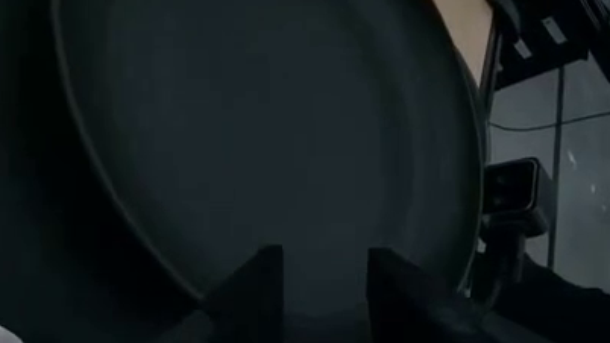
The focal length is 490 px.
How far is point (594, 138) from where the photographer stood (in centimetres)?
364.6

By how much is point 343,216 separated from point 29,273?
15.3 centimetres

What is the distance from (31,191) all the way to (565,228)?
3191 mm

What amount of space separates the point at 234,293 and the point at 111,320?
0.128 metres

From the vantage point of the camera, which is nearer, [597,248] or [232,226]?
[232,226]

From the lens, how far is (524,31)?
2.347ft

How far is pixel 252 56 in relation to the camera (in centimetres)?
25.2

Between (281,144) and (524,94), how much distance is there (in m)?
2.995

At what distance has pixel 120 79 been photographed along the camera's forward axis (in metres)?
0.192

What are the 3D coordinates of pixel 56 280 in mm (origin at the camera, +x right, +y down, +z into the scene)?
(-90, 39, 173)

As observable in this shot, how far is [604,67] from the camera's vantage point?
727 mm

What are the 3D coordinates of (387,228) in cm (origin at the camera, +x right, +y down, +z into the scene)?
(4.6, 3.2, 27.9)

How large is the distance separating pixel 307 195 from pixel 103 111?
112 mm

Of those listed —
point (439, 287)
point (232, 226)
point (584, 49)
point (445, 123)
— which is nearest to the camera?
point (439, 287)

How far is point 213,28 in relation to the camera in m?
0.237

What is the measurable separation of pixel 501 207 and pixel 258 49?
184 millimetres

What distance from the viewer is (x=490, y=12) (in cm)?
50.0

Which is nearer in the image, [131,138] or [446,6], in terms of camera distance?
[131,138]

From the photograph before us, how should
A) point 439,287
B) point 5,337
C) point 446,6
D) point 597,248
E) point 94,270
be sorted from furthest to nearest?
point 597,248 > point 446,6 > point 94,270 > point 5,337 > point 439,287

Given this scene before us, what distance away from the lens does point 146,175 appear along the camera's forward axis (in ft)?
0.612

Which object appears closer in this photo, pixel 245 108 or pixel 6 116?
pixel 6 116

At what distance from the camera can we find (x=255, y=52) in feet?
0.830

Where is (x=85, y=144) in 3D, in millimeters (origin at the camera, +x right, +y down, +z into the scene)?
(-68, -8, 149)
